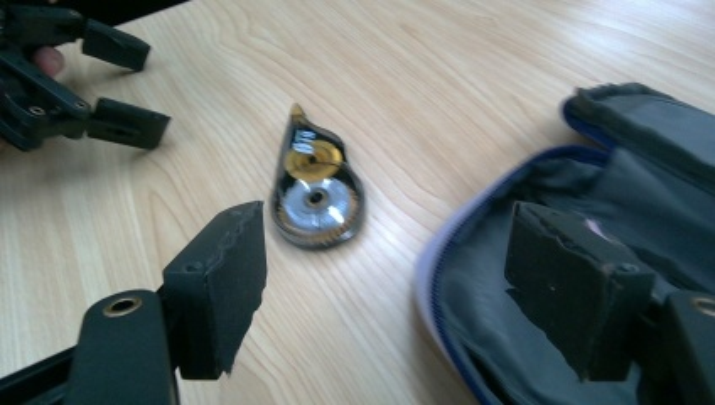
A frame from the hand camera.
Q1. does the point at x=294, y=90 sit further than 170 mm away from the lens
(yes/no)
A1. yes

Q2. I'd like the distance from the camera to the point at x=275, y=145. (in millimeters) Leave out the unit.
A2. 229

Q3. How distant is the point at x=324, y=73 from the point at x=378, y=301? (in millimeters) Leave out the unit.
A3. 177

Q4. Checking: how far is the point at x=319, y=383 from my camera right now? (in millimeters) Leave out the unit.
A4. 149

